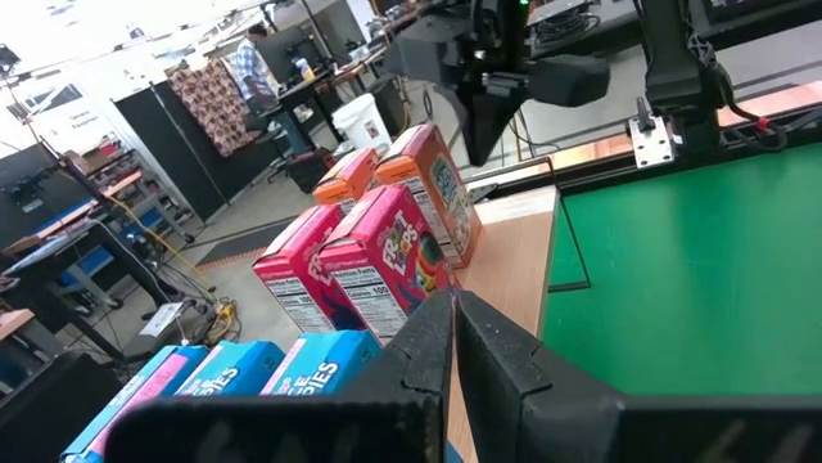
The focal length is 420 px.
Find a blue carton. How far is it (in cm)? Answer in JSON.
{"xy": [233, 373], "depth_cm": 19.2}
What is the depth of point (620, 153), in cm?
70.1
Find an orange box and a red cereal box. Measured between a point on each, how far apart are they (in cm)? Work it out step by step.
Orange box: pixel (415, 166), depth ~ 34.9 cm
Red cereal box: pixel (380, 252), depth ~ 26.1 cm
Difference in the image plane ~ 7.2 cm
Depth difference = 34.9 - 26.1 = 8.8 cm
Distance = sqrt(difference in the image plane**2 + depth difference**2) = sqrt(7.2**2 + 8.8**2) = 11.4 cm
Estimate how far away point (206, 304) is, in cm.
312.1
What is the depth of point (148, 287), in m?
2.912
